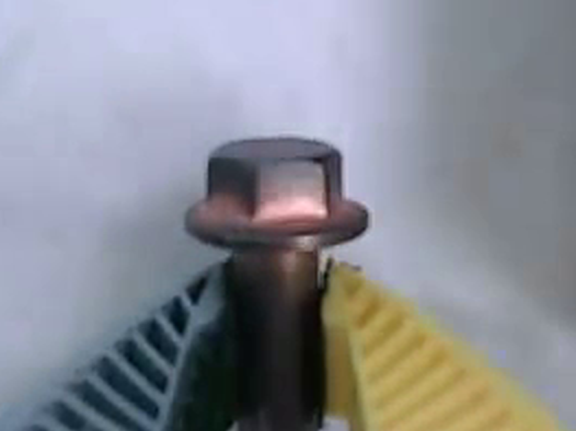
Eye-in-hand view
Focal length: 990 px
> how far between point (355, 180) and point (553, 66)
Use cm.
3.5 centimeters
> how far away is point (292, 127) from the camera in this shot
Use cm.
15.0 centimeters from the camera.
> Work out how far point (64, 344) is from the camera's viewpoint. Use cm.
Point (64, 344) sits about 14.9 centimeters away.
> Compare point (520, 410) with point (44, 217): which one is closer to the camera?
Point (520, 410) is closer to the camera.
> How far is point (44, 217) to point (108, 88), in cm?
Roughly 2.1 centimeters in a straight line.
